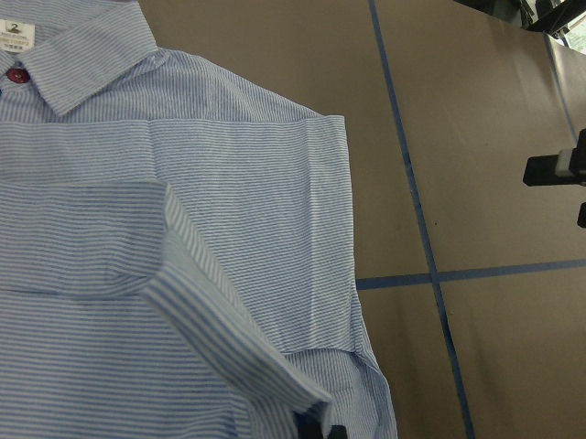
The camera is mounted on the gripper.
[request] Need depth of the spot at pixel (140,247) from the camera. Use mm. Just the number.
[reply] 263
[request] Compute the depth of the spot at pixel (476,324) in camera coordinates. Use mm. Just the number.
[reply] 437
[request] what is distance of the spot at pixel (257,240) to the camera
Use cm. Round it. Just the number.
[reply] 34
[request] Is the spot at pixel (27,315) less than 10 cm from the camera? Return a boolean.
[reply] False
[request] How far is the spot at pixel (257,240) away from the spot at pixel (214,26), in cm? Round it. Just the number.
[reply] 21
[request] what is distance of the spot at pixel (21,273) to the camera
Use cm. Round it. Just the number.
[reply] 25
